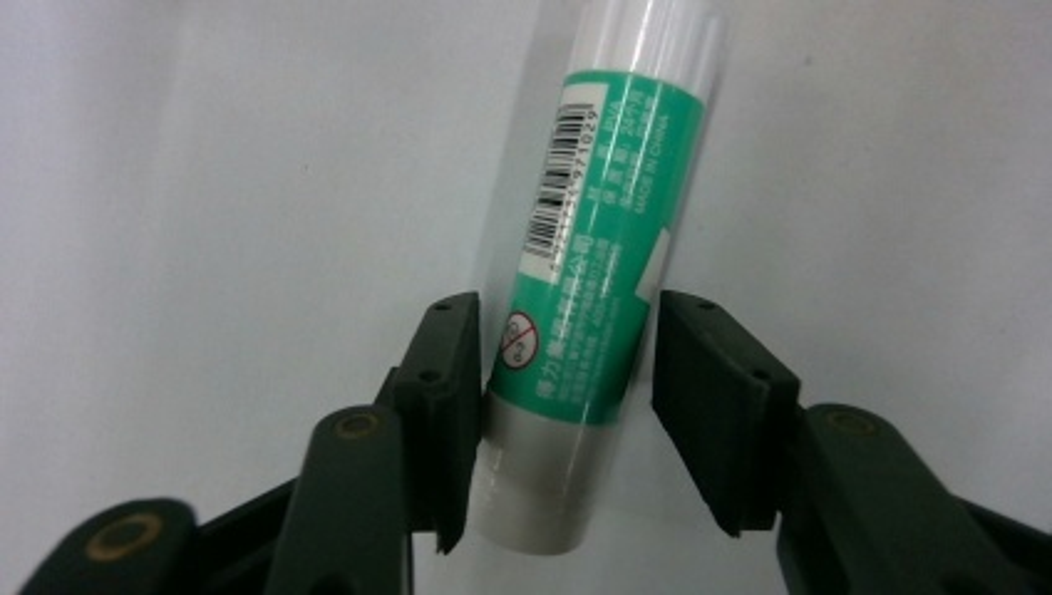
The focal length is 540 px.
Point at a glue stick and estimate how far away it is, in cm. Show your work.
Location: (643, 58)
Edge pixels: (524, 251), (656, 287)
Size in pixels = √((656 − 524)² + (287 − 251)²) = 137 px
Physical size ≈ 2.3 cm
Depth = focal length × physical size ÷ size in pixels = 540 × 2.3 ÷ 137 = 9.1 cm
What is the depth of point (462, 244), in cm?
11.4
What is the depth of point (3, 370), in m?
0.13
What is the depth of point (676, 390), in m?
0.09
